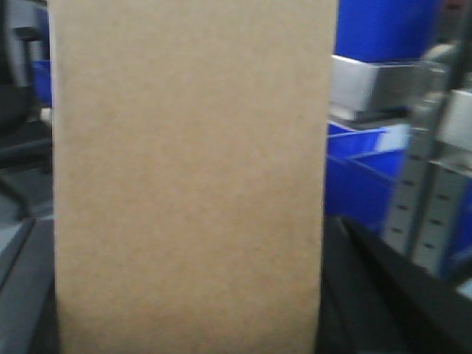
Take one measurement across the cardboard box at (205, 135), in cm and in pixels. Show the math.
True span ≈ 4.5 cm
Edge pixels: (54, 135), (326, 135)
Span in the image = 326 - 54 = 272 px
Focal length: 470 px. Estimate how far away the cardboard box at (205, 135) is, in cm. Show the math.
Distance from the camera = focal length × true span / span in the image = 470 × 4.5 / 272 = 7.8 cm
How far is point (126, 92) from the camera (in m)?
0.074
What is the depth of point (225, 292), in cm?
8.1
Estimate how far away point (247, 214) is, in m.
0.079
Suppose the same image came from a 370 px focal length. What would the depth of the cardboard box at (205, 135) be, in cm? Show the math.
Distance from the camera = focal length × true span / span in the image = 370 × 4.5 / 272 = 6.1 cm
